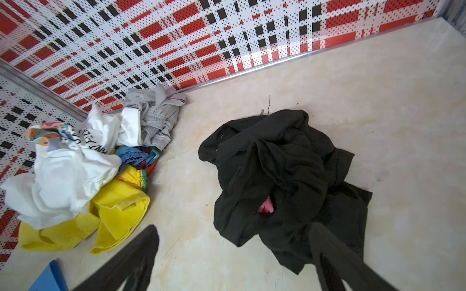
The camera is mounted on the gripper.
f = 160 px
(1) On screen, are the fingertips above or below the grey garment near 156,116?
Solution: below
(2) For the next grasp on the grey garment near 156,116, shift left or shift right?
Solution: left
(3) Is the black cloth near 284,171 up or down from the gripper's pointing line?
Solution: down
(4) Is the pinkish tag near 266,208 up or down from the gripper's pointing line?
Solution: down
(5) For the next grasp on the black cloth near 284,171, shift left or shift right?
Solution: right
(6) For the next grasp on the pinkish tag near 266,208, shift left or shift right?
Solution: right
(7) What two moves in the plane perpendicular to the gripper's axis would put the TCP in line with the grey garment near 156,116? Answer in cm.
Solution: 20.0 cm to the left, 4.6 cm down
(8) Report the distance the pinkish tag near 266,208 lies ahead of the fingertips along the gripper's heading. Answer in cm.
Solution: 9.9 cm
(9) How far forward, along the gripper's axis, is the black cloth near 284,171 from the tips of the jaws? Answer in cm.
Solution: 12.5 cm
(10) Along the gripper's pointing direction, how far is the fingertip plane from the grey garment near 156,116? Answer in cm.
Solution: 34.5 cm
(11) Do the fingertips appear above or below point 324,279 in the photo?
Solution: above
